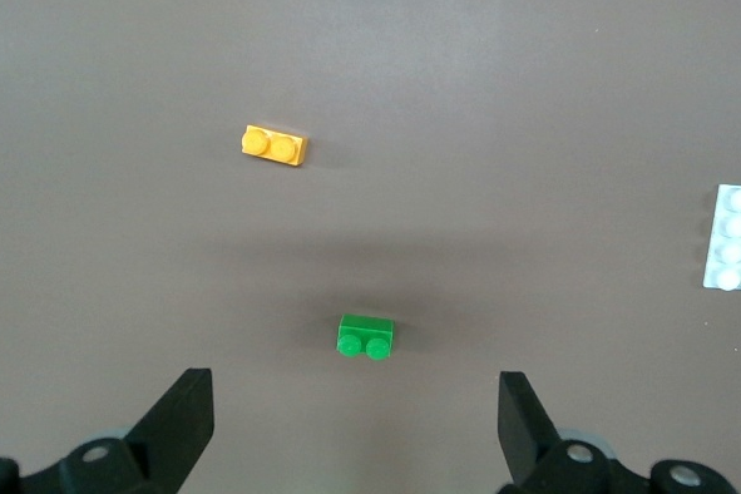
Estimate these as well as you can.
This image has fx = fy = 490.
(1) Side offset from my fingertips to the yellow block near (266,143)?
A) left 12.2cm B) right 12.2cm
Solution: A
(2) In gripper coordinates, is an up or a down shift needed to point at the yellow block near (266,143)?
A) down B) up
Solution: B
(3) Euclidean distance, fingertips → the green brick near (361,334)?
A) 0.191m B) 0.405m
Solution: B
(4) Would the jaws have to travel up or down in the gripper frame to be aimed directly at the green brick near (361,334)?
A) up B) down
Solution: B
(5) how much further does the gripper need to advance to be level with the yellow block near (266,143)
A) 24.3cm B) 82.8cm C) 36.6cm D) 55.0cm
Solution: C
